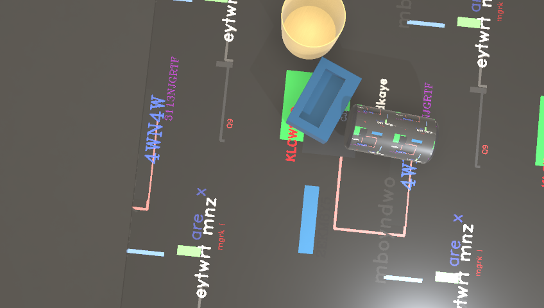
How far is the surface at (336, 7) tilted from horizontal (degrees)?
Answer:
88
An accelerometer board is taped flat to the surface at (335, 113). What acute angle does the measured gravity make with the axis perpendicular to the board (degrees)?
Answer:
0
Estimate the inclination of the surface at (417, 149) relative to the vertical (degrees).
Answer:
57
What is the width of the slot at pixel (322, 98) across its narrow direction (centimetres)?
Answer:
3.3
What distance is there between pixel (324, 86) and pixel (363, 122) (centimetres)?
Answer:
8.1
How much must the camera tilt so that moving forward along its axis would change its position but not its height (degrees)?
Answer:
87
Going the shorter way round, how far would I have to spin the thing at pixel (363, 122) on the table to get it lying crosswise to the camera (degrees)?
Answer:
11
